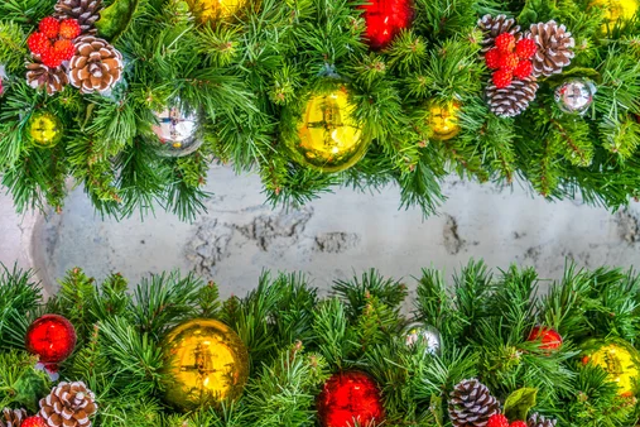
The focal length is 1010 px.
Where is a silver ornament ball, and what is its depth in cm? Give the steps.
Position in the image: (178, 130)
Edge pixels: (172, 106), (183, 154)
Apparent size = √((183 - 172)² + (154 - 106)²) = 49 px
Physical size ≈ 4.7 cm
Depth = focal length × physical size / apparent size = 1010 × 4.7 / 49 = 96.9 cm
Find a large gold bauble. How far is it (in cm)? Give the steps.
Position in the image: (326, 129)
Edge pixels: (325, 81), (328, 171)
Apparent size = √((328 - 325)² + (171 - 81)²) = 90 px
Physical size ≈ 8.4 cm
Depth = focal length × physical size / apparent size = 1010 × 8.4 / 90 = 94.3 cm
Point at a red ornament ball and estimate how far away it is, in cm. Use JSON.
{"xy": [350, 404], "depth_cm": 91.4}
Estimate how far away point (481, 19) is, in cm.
98.4
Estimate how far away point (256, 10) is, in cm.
92.9
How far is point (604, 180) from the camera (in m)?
1.042
